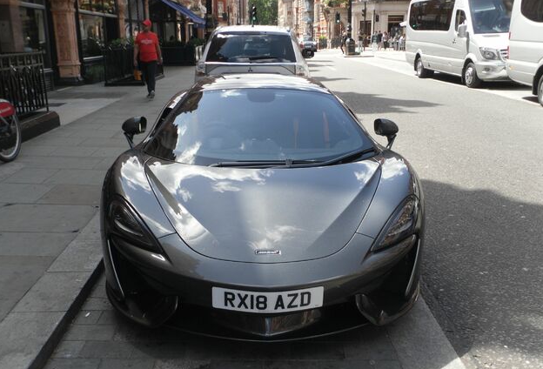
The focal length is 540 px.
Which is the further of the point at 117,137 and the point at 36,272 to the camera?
the point at 117,137

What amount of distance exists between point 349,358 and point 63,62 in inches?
588

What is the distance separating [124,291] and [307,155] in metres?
1.45

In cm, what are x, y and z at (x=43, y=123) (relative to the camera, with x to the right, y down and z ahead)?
(-360, -97, 848)

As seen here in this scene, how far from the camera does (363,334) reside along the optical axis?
2969 mm

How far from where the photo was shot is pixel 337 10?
258 feet

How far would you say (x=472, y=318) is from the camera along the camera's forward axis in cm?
315

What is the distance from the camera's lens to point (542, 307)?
327 cm

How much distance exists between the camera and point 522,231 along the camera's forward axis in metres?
4.50

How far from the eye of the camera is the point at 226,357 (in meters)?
2.75

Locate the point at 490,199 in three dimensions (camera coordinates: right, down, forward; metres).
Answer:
(2.18, 0.15, 5.33)

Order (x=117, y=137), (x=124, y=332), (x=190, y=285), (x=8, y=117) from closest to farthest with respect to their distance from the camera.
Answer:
(x=190, y=285)
(x=124, y=332)
(x=8, y=117)
(x=117, y=137)

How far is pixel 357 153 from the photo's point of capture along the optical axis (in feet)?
11.7

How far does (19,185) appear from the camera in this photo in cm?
562

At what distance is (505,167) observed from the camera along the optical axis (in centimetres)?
657

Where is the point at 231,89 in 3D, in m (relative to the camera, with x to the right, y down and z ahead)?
(-0.32, -0.75, 4.21)

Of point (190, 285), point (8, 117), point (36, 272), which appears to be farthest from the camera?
point (8, 117)

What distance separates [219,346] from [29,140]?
246 inches

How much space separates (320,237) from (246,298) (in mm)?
490

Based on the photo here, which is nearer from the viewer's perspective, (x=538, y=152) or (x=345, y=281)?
(x=345, y=281)

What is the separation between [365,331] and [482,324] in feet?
2.29

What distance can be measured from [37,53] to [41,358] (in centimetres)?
696

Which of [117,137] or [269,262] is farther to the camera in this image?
[117,137]
